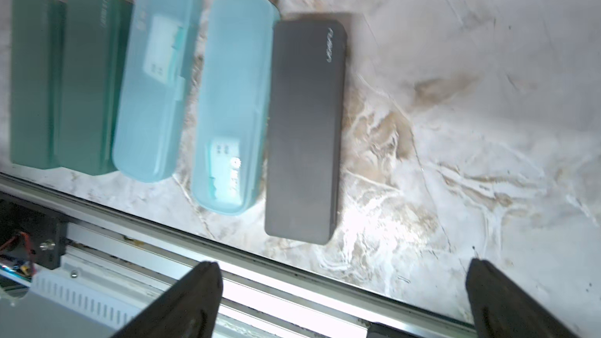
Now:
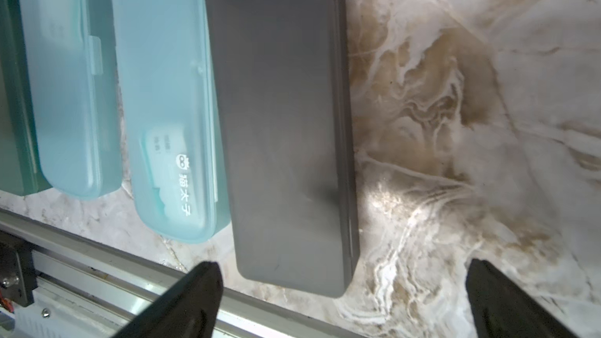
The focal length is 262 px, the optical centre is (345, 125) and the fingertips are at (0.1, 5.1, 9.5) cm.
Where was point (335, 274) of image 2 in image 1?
[323, 233]
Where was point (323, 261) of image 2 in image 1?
[318, 225]
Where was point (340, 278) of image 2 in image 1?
[326, 236]
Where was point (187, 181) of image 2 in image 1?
[237, 175]
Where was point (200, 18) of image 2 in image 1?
[263, 83]
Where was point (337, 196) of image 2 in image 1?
[330, 190]
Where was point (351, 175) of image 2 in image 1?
[337, 179]
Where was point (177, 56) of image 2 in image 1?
[243, 100]
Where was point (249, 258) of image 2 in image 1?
[272, 221]
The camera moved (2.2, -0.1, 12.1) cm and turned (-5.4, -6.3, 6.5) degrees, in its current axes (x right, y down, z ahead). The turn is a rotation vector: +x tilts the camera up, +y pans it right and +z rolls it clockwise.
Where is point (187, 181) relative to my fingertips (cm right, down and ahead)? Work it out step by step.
Match in image 1: (237, 175)
Lens distortion: small
With the camera's turn undone = (237, 175) rotated by (5.4, 6.3, -6.5) degrees = (275, 158)
Shift in x = 275 - 187 = 88 px
Pixels from centre = 275 - 345 = -70 px
Depth = (focal length · move right - pixels from centre · move ahead) / shift = (262 · 2.2 - (-70) · 12.1) / 88 = (576.4 - (-847)) / 88 = 1423.4 / 88 = 16.2 cm
Right of the camera ≈ -9.8 cm
Down from the camera ≈ 3.2 cm
Offset = (right, down, depth) - fingertips = (-9.8, 3.2, 16.2) - (0.1, 5.1, 9.5) = (-9.9, -1.9, 6.7) cm
Would the fingertips close on that exact spot? no
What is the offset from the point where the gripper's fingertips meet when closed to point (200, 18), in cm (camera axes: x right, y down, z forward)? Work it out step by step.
Match in image 1: (263, 83)
Lens distortion: small
With the camera's turn undone = (263, 83) rotated by (5.4, 6.3, -6.5) degrees = (287, 67)
Shift in x = 287 - 200 = 87 px
Pixels from centre = 287 - 345 = -58 px
Depth = (focal length · move right - pixels from centre · move ahead) / shift = (262 · 2.2 - (-58) · 12.1) / 87 = (576.4 - (-701.8)) / 87 = 1278.2 / 87 = 14.7 cm
Right of the camera ≈ -8.1 cm
Down from the camera ≈ -5.6 cm
Offset = (right, down, depth) - fingertips = (-8.1, -5.6, 14.7) - (0.1, 5.1, 9.5) = (-8.2, -10.7, 5.2) cm
Would the fingertips close on that exact spot? no
